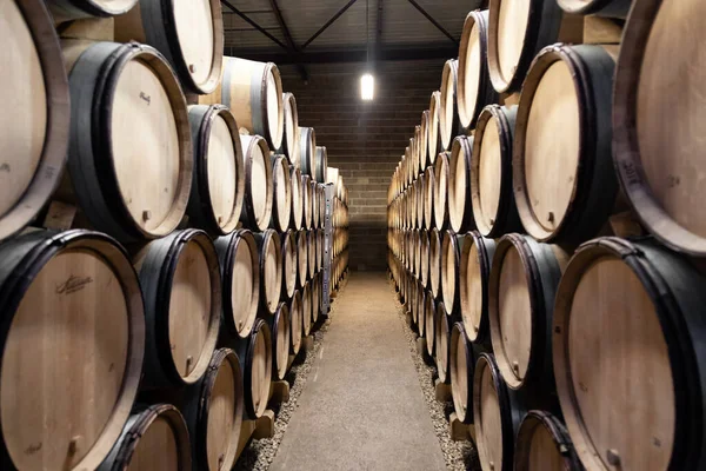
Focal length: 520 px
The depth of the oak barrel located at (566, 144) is 1.541 m.
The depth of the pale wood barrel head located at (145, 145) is 1.691 m.
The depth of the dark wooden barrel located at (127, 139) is 1.589 m.
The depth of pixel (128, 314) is 1.552 m.
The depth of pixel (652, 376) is 1.150 m.
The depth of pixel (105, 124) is 1.419 m.
